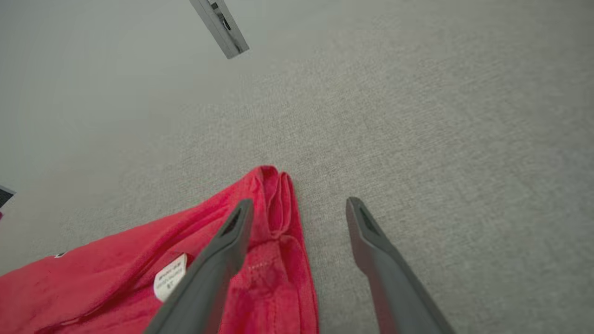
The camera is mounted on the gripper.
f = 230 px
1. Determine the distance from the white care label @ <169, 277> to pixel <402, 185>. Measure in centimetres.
14.3 centimetres
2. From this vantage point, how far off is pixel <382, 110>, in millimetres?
162 millimetres
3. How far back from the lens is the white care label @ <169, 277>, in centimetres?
13.1 centimetres
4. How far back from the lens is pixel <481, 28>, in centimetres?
17.3 centimetres
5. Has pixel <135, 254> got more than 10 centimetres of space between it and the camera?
Yes
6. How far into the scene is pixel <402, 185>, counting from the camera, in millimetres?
130 millimetres
